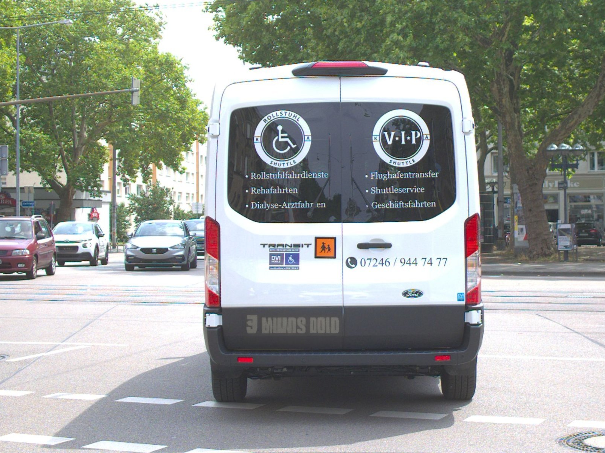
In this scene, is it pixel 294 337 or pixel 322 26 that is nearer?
pixel 294 337

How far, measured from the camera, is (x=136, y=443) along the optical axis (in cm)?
848

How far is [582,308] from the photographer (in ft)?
61.0

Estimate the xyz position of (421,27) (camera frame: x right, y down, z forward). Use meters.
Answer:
(3.51, -5.81, 37.96)

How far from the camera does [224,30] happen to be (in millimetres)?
45712

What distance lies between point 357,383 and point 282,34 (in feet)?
111

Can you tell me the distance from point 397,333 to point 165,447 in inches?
65.8

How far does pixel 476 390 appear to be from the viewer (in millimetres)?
9334

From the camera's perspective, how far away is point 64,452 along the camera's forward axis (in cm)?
811

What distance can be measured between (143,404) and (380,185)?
282 cm

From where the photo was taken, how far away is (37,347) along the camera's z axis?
48.0ft

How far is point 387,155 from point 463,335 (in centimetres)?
129

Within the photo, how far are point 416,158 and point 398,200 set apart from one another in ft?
1.01

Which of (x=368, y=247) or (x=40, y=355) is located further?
(x=40, y=355)

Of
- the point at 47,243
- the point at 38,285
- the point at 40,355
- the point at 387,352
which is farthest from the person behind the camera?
the point at 47,243

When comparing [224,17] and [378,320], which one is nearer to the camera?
[378,320]

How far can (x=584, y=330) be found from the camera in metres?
15.4

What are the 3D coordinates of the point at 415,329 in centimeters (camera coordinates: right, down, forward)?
(75, 68, 857)

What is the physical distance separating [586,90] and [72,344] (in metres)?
39.4

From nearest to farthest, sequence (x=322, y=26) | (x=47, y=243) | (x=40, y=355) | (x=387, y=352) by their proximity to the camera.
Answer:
(x=387, y=352) < (x=40, y=355) < (x=47, y=243) < (x=322, y=26)

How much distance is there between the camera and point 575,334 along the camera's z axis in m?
14.9

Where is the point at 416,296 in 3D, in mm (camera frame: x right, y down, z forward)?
(750, 462, 8524)

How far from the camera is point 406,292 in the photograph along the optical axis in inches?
336
